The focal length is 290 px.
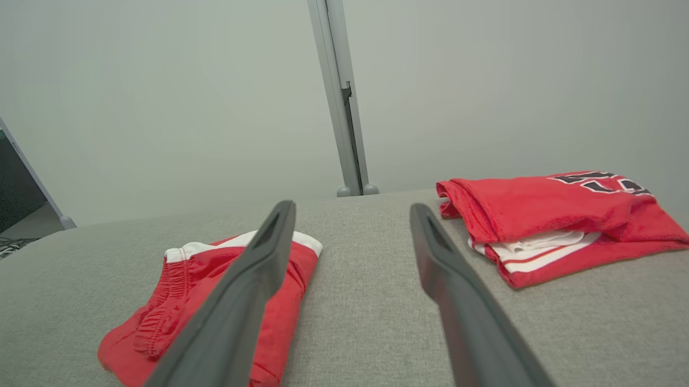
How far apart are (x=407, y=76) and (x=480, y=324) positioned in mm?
630

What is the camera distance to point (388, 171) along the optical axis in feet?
2.388

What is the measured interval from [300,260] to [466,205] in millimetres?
184

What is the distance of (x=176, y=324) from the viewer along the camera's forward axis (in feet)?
0.762

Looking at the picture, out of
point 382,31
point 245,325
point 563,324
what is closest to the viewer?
point 245,325

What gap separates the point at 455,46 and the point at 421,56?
6.7 centimetres

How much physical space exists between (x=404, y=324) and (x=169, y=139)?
2.581ft

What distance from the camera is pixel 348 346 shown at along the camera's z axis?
0.222 metres

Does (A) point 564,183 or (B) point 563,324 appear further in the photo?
(A) point 564,183

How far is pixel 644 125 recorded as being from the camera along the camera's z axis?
0.582 metres

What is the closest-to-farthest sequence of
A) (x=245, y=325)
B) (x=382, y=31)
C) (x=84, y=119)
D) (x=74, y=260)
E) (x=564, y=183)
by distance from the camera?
(x=245, y=325) < (x=564, y=183) < (x=74, y=260) < (x=382, y=31) < (x=84, y=119)

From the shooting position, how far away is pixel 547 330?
205 millimetres

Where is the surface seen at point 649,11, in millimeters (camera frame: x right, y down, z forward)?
(571, -343, 492)

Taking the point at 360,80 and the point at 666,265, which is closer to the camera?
the point at 666,265

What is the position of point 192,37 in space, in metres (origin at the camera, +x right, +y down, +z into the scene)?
(-0.335, -0.345, 0.647)

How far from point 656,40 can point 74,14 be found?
1.239 m

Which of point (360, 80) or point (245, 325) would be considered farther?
point (360, 80)

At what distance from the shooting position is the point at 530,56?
563mm

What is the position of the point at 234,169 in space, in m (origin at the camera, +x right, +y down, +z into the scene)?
(-0.292, -0.066, 0.790)

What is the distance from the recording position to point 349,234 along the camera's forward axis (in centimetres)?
35.3

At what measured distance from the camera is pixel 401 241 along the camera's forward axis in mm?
323

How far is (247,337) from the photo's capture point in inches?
2.62

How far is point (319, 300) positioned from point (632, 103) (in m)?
0.751
